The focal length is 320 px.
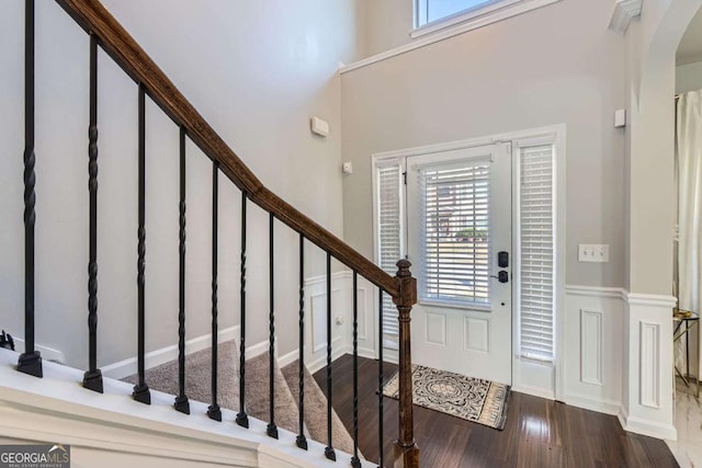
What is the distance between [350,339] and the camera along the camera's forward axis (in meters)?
3.49

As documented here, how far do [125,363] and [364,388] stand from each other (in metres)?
1.75

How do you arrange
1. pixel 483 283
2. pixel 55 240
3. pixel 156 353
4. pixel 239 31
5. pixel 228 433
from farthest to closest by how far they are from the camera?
pixel 483 283 > pixel 239 31 > pixel 156 353 > pixel 55 240 > pixel 228 433

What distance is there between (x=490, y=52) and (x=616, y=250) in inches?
73.2

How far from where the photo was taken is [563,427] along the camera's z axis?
2.16 metres

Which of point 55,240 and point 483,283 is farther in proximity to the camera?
point 483,283

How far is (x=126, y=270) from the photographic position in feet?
5.64

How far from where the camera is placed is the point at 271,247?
3.73 feet

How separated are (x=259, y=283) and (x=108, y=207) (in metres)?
1.11

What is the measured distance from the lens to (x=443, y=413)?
234 centimetres

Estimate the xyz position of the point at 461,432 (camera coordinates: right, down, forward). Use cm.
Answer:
(73, 132, 213)

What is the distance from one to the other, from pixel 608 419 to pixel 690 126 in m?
2.48

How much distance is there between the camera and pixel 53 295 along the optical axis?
4.84 ft

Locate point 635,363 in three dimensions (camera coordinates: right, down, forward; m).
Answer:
(1.88, 0.85, 2.12)

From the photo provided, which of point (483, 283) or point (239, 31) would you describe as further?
point (483, 283)

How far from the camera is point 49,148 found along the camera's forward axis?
1.46 metres

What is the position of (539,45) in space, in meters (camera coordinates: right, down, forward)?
(1.48, -1.49, 2.53)

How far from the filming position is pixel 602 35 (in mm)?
2305

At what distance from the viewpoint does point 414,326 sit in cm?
312

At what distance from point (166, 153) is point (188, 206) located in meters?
0.33

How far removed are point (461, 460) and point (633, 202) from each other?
1955mm

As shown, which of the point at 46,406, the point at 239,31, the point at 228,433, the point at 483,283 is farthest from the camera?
the point at 483,283

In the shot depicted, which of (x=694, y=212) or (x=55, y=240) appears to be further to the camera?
(x=694, y=212)
